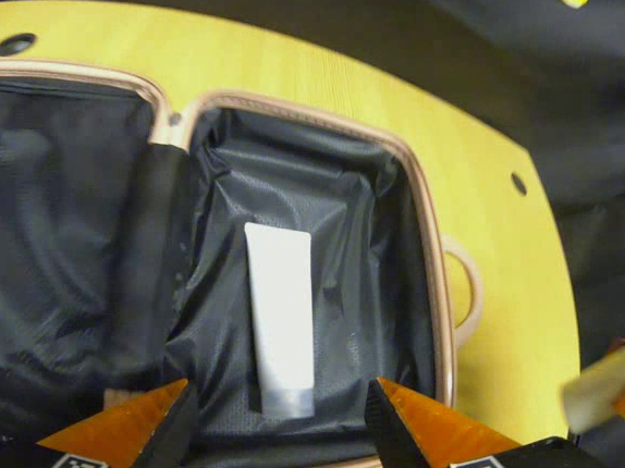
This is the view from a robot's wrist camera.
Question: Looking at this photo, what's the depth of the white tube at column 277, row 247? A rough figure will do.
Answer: approximately 27 centimetres

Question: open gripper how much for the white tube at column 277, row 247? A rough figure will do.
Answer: approximately 4 centimetres

